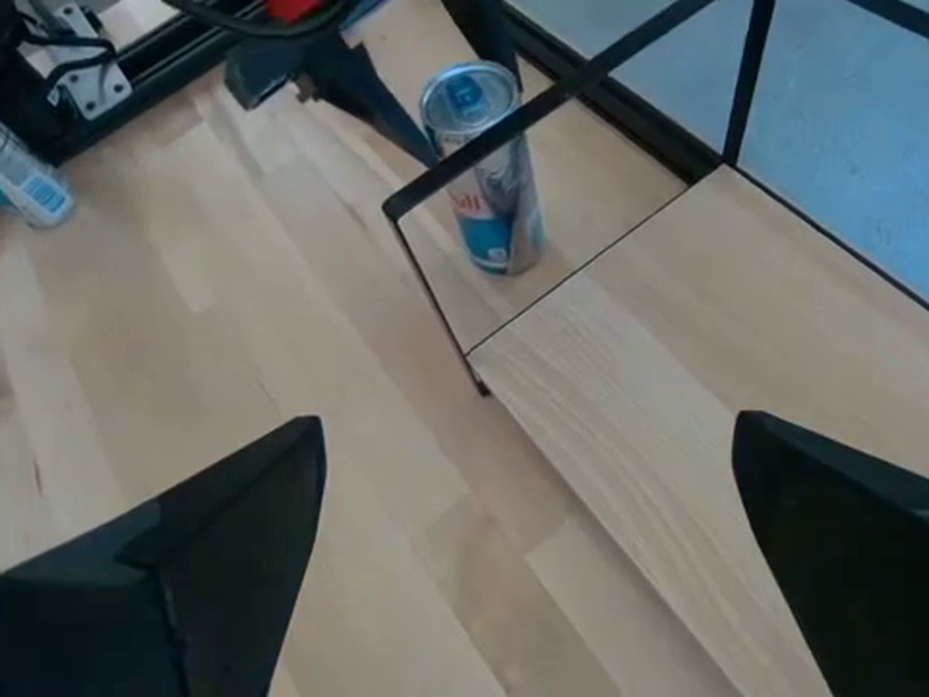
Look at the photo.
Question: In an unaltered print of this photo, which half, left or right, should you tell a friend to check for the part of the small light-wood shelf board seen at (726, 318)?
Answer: right

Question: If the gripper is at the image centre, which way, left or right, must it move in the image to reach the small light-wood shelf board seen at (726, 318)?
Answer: right

